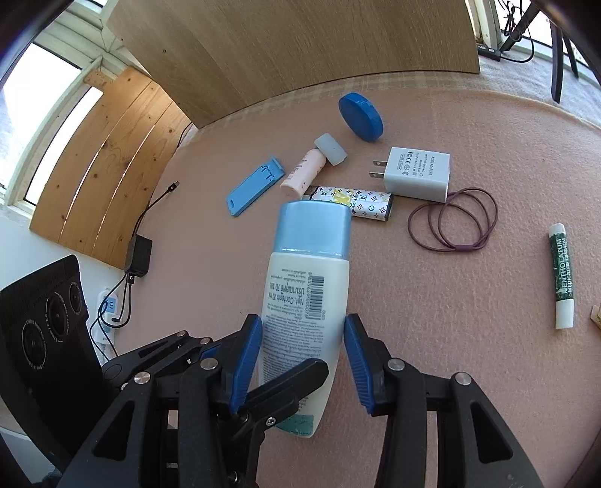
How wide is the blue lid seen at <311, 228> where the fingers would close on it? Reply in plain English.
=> roughly 3.9cm
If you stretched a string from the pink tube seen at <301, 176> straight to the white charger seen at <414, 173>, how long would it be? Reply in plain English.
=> About 9.0cm, straight-line.
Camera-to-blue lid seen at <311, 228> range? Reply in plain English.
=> It's 11.5cm away.
